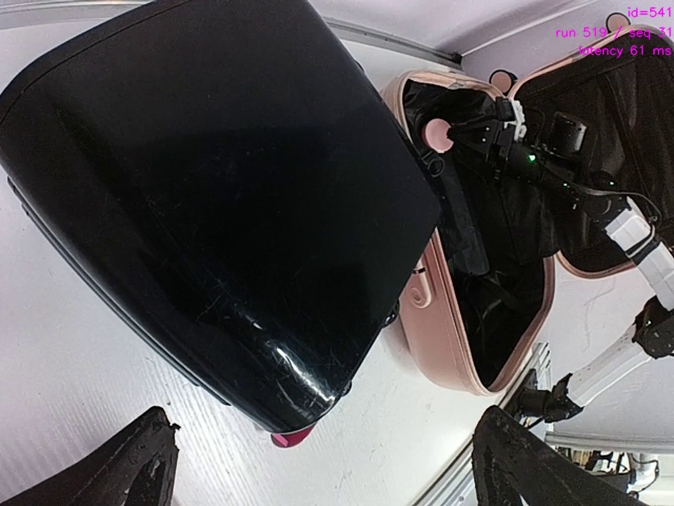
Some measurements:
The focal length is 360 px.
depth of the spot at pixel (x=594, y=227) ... 0.550 m.
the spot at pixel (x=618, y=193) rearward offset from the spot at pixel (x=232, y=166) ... 0.246 m.
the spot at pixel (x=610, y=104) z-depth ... 0.476 m.
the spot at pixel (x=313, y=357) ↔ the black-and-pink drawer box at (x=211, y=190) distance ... 0.078 m.
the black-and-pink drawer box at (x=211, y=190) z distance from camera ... 0.127 m.
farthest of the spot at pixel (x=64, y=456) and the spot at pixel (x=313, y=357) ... The spot at pixel (x=64, y=456).
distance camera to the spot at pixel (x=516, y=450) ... 0.070 m.
